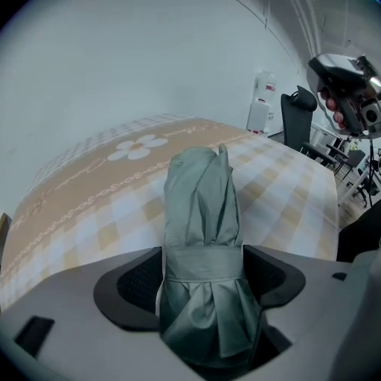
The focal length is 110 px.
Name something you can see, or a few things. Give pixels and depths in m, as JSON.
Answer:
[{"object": "folded umbrella", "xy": [200, 194], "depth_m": 0.085}]

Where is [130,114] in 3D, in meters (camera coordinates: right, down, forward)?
(-0.415, -0.498, 0.629)

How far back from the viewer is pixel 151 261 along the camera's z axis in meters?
0.072

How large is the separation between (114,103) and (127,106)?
8.9 centimetres

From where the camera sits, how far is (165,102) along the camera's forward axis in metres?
0.708

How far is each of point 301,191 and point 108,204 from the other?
0.357 metres

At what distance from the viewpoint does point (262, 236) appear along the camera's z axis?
0.115 m

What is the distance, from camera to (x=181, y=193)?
0.301ft

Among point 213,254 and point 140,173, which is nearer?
point 213,254

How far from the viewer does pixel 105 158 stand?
11.53 inches

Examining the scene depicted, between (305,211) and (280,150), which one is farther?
(280,150)

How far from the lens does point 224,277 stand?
0.059 m

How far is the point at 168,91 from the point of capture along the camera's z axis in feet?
2.203

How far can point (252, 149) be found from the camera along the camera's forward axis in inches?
10.77

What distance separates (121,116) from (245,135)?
0.754 m

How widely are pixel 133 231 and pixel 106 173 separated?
0.596ft

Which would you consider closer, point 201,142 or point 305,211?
point 305,211

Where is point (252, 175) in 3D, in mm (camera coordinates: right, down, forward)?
(119, -28, 195)
